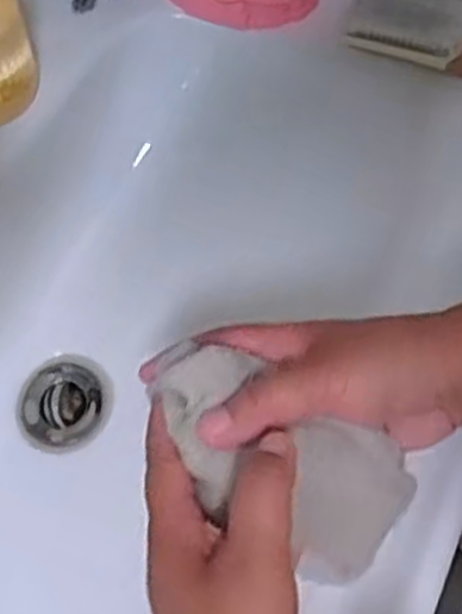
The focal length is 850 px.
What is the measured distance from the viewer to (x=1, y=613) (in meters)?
0.577

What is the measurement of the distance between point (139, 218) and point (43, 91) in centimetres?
12.0

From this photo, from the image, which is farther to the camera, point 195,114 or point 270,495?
point 195,114

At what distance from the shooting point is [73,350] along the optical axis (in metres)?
0.651

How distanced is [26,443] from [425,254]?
327 mm

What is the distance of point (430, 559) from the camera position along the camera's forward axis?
1.514 feet

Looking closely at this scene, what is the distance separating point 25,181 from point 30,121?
4.5cm

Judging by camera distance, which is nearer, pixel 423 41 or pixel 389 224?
pixel 423 41

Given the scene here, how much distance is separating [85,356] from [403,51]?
12.89 inches

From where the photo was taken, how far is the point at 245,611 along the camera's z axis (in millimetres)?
316

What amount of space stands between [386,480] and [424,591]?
0.308 feet

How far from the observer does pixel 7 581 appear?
590 millimetres

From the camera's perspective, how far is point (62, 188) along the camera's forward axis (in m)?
0.620

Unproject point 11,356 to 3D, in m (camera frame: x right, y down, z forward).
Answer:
(-0.162, 0.035, 0.636)

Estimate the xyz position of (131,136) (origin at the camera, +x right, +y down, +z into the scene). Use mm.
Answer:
(-73, -126, 614)

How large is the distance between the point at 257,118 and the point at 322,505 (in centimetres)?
32.6

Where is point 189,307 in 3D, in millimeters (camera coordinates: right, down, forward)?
(-32, -1, 668)

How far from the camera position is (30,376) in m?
0.642

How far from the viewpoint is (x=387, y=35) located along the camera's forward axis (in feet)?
1.917

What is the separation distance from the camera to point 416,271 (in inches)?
25.73

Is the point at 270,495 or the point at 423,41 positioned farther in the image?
the point at 423,41

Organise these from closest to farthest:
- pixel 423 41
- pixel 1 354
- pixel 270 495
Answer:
pixel 270 495, pixel 423 41, pixel 1 354

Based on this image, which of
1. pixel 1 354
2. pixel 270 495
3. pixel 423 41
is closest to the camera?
pixel 270 495
